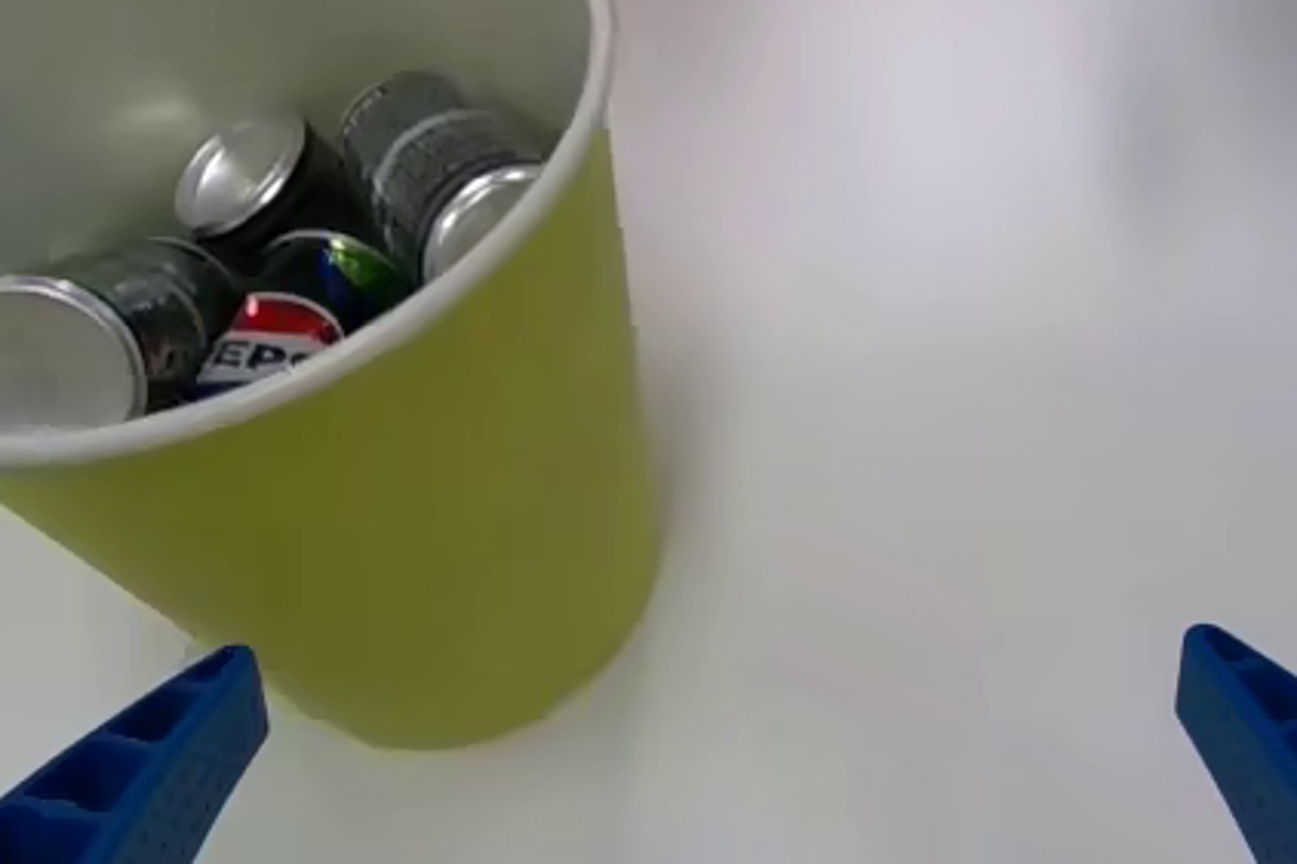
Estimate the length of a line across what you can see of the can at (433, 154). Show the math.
Physical span: about 4.4 cm
Endpoints: (373, 214), (482, 106)
Span in pixels = sqrt((482 - 373)^2 + (214 - 106)^2) = 153 px
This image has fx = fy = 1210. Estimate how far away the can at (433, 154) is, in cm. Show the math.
Distance = focal length * physical span / span in pixels = 1210 * 4.4 / 153 = 34.8 cm
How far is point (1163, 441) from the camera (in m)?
0.459
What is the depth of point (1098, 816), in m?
0.377
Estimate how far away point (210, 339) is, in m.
0.338
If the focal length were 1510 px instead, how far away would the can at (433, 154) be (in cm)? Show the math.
Distance = focal length * physical span / span in pixels = 1510 * 4.4 / 153 = 43.4 cm
